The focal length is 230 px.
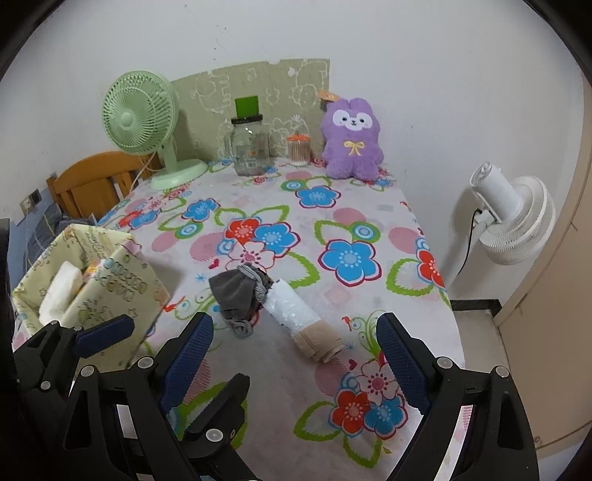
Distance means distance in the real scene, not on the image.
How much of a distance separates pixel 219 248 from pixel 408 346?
0.28m

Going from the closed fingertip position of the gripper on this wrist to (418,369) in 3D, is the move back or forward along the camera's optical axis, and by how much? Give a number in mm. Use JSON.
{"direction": "back", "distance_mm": 62}

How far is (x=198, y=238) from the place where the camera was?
332 mm

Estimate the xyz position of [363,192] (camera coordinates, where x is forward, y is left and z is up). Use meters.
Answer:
(0.423, -0.136, 0.120)

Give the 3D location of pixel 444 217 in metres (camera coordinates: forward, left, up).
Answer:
(0.642, -0.505, 0.121)

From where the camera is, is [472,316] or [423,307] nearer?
[423,307]

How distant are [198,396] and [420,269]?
0.29 metres

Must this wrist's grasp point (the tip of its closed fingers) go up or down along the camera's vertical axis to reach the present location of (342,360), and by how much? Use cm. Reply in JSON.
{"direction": "down", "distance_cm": 6.0}

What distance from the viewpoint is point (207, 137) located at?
58.1cm

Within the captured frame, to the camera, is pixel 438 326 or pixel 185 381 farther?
pixel 438 326

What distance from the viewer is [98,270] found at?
0.471ft

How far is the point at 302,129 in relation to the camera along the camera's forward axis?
21.48 inches

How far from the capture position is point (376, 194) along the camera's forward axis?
41.8 cm

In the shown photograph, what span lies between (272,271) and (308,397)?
154 millimetres

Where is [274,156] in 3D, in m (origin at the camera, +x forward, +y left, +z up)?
(0.605, 0.055, 0.275)

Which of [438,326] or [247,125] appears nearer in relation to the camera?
[438,326]

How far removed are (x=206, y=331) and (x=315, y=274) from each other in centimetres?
17.9

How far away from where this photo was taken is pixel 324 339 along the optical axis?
18.7 cm

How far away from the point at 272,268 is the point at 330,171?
290mm

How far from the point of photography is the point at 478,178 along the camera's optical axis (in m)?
0.42

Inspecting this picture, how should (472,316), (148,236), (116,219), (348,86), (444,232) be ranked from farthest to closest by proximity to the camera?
(472,316) > (444,232) > (348,86) > (116,219) > (148,236)

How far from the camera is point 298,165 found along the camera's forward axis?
0.54 m

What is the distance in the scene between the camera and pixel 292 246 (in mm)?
307

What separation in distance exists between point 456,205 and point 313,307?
0.67 m

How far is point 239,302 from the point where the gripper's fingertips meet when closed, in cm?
9.4

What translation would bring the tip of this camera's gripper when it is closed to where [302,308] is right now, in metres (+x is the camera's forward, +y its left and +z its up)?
(0.083, -0.007, -0.016)

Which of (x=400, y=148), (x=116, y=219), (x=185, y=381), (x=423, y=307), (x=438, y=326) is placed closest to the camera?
(x=185, y=381)
